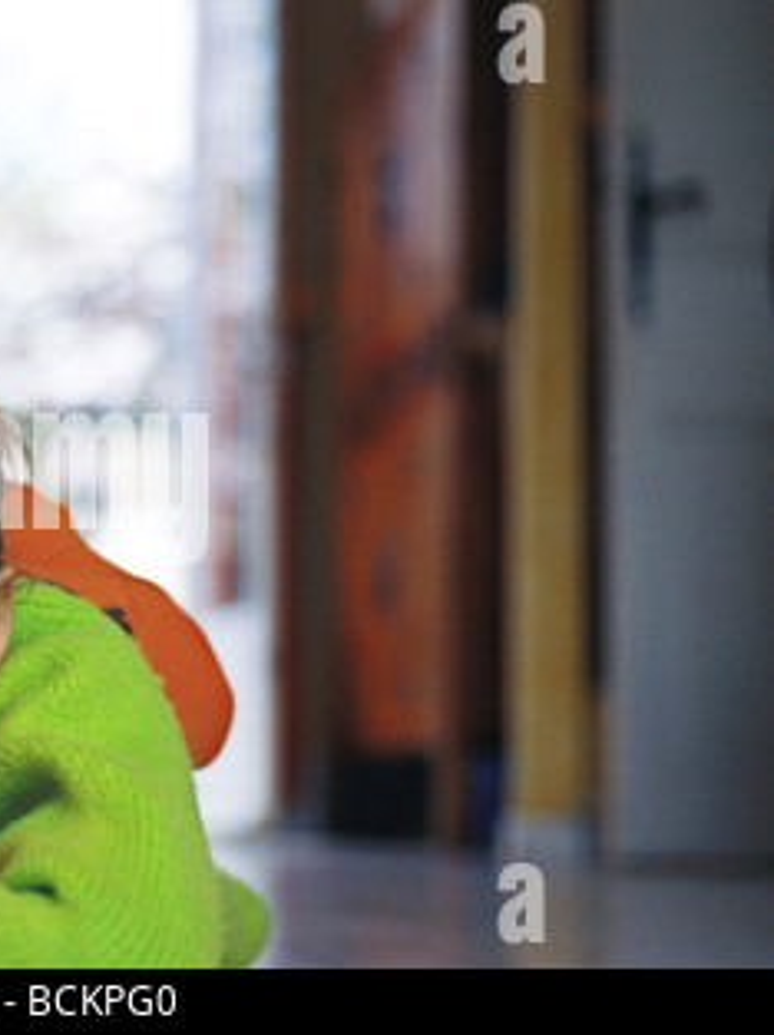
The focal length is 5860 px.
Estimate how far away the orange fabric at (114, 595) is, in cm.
236.6
